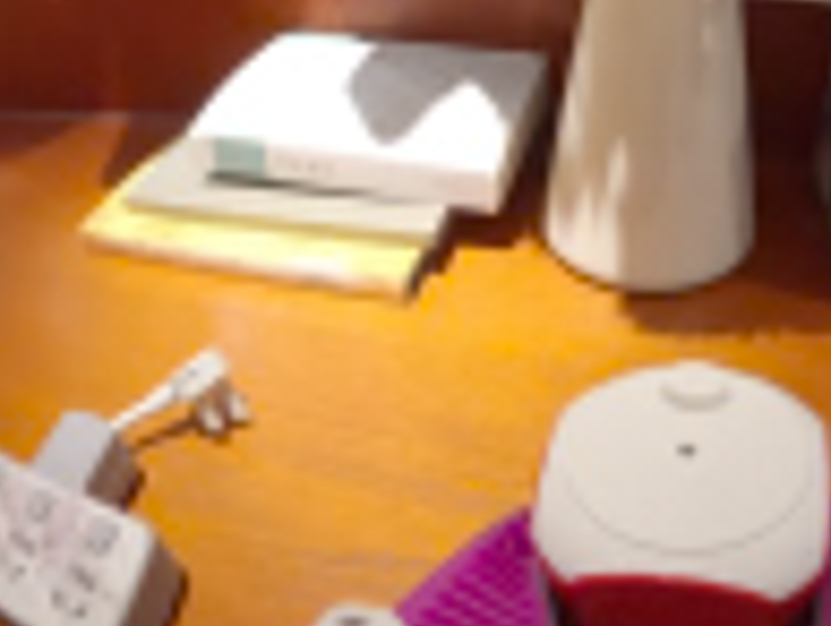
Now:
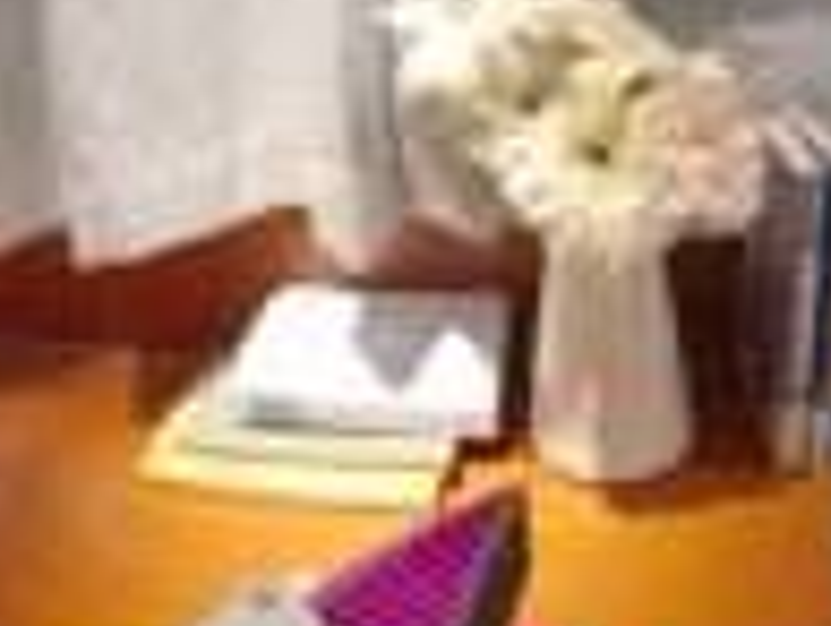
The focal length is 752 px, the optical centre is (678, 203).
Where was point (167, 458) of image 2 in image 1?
[113, 217]
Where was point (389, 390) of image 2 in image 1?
[376, 140]
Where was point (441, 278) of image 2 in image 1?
[469, 32]
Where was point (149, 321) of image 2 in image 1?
[143, 79]
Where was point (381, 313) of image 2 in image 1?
[389, 60]
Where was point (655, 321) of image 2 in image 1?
[720, 75]
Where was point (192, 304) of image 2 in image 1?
[190, 59]
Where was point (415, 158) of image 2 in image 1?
out of view
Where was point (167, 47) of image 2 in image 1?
out of view
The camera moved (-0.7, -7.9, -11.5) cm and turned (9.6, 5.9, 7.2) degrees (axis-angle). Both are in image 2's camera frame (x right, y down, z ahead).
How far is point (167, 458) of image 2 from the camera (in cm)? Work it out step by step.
Same point in image 1: (113, 217)
Lens distortion: too large to triangulate
Estimated depth ≈ 46.8 cm
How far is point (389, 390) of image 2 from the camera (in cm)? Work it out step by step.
Same point in image 1: (376, 140)
Lens distortion: too large to triangulate
Estimated depth ≈ 50.8 cm
